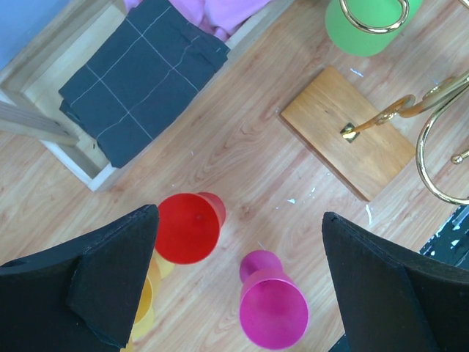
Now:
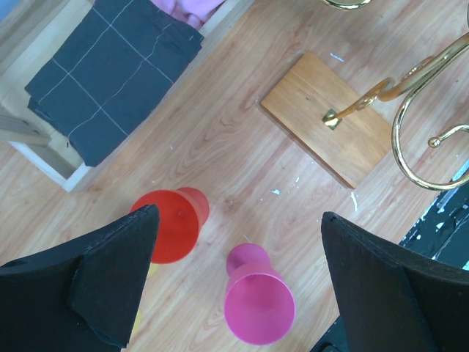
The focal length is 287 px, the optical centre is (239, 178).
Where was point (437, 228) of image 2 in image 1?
[452, 245]
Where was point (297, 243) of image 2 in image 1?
[310, 253]
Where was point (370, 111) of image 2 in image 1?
[388, 126]
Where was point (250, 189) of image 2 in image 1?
[266, 197]
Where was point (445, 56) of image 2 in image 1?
[467, 78]
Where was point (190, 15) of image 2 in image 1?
[218, 28]
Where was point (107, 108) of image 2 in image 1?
[134, 113]
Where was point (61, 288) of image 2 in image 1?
on the gripper
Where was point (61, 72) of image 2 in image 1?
[93, 77]
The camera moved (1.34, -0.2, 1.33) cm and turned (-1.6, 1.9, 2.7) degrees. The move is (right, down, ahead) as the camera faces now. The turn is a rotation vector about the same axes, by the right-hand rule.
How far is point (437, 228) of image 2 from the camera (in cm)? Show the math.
Same point in image 1: (452, 245)
Lens distortion: small
Without the rotation = (452, 245) rotated by (1.6, -1.9, -2.7) degrees = (439, 226)
Parallax in x = 439 - 437 = 2 px, too small to triangulate
Depth by eye: about 50.3 cm
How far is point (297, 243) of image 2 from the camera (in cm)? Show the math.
Same point in image 1: (310, 253)
Lens distortion: small
Without the rotation = (310, 253) rotated by (1.6, -1.9, -2.7) degrees = (303, 241)
Parallax in x = 303 - 297 = 6 px, too small to triangulate
Depth by eye: about 49.3 cm
